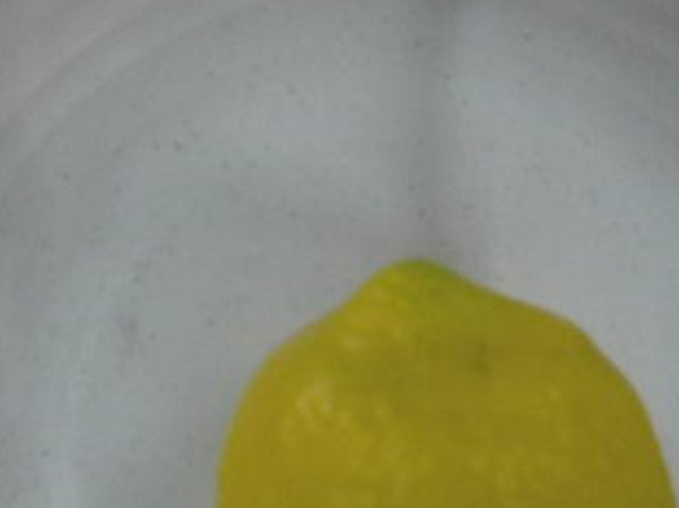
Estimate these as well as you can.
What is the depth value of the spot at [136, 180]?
Approximately 0.17 metres.
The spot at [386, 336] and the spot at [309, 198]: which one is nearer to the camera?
The spot at [386, 336].
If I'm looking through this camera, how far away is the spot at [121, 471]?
Approximately 0.17 metres.
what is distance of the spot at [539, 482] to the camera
Approximately 0.11 metres.
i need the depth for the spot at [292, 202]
Approximately 0.17 metres.
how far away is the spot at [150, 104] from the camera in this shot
Approximately 0.16 metres.
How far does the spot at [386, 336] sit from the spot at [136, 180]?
Approximately 0.06 metres.
